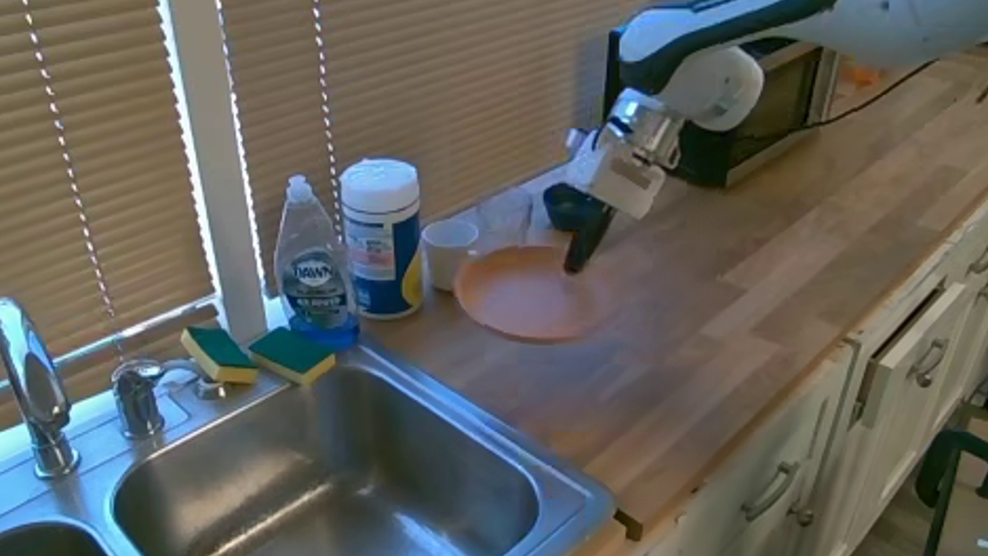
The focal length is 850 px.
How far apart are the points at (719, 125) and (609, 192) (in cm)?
15.0
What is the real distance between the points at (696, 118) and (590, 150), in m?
0.12
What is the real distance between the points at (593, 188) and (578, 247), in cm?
10.6
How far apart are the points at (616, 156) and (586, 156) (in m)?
0.04
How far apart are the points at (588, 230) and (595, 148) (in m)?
0.12
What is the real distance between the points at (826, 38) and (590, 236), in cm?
37.3
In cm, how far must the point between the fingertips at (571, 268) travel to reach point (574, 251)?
2.4
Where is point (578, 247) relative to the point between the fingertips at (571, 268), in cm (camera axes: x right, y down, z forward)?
0.6, -2.7, -1.4
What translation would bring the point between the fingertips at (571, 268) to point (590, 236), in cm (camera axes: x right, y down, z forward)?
2.0, -4.0, -2.6
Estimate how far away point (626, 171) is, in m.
1.06
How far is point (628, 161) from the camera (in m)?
1.05
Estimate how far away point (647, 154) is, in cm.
105.2
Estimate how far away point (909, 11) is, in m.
0.74
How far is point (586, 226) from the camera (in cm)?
107.8
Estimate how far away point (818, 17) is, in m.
0.79
